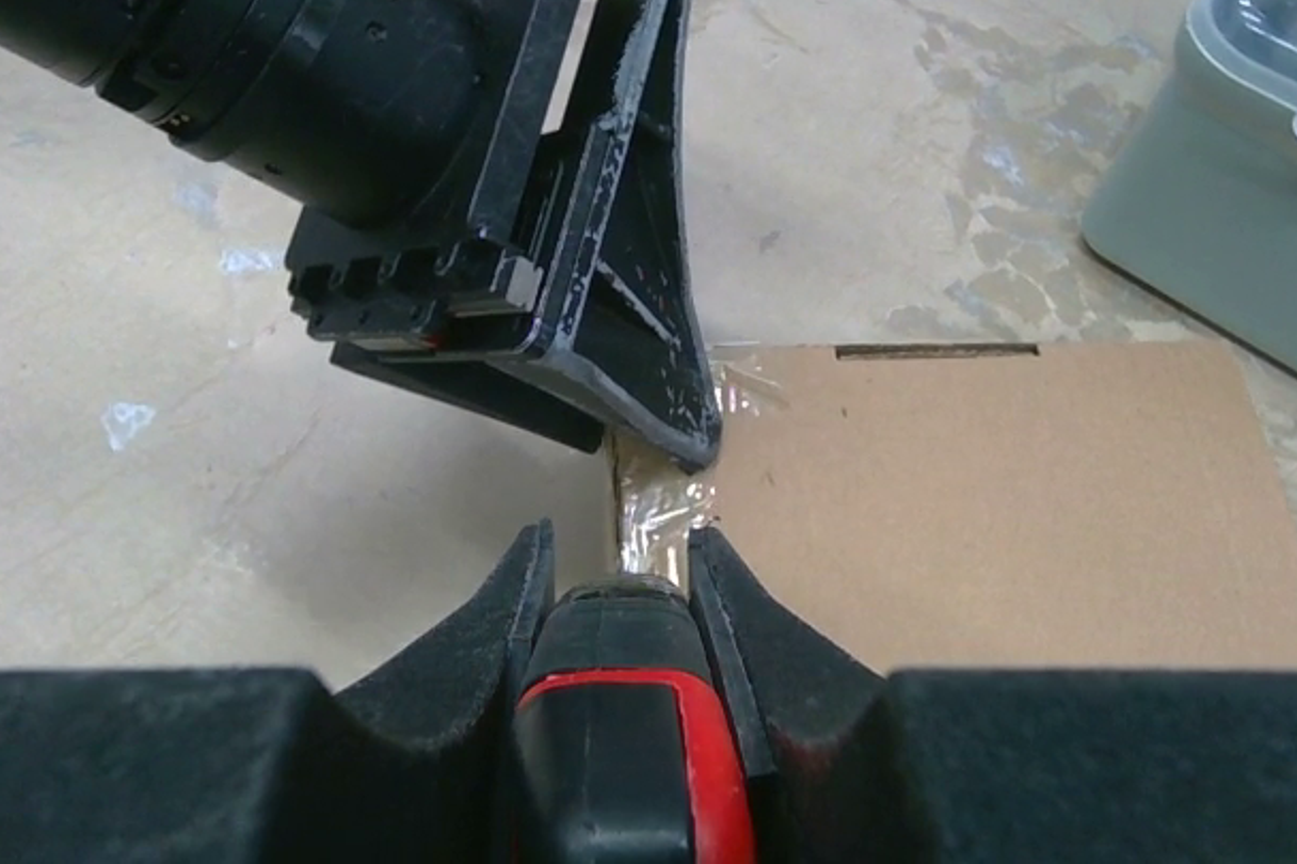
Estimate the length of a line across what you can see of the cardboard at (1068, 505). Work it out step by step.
Real size ~ 15.2 cm
Opposite edges: (709, 502), (1285, 507)
Size in the image = sqrt((1285 - 709)**2 + (507 - 502)**2) = 576 px
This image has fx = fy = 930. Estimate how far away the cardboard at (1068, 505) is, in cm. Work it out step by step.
Depth = focal length * real size / size in the image = 930 * 15.2 / 576 = 24.5 cm
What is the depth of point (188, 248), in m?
0.335
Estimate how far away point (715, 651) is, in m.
0.093
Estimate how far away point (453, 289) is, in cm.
17.4
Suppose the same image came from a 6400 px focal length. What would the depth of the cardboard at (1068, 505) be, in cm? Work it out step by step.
Depth = focal length * real size / size in the image = 6400 * 15.2 / 576 = 168.9 cm
